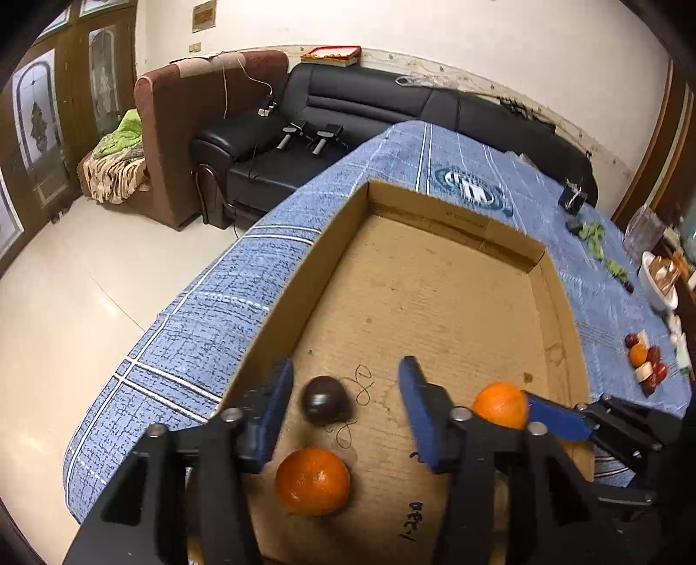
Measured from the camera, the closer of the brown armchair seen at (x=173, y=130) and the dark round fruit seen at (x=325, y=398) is the dark round fruit.
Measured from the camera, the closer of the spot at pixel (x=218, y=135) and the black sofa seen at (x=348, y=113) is the spot at pixel (x=218, y=135).
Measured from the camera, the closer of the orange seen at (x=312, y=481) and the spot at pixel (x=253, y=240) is the orange seen at (x=312, y=481).
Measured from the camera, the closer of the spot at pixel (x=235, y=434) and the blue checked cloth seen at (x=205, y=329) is the spot at pixel (x=235, y=434).
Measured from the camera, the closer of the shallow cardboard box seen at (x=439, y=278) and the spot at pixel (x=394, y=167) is the shallow cardboard box seen at (x=439, y=278).
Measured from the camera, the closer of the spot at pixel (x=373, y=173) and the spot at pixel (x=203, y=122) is the spot at pixel (x=373, y=173).
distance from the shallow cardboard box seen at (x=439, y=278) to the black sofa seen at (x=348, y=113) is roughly 130.7 centimeters
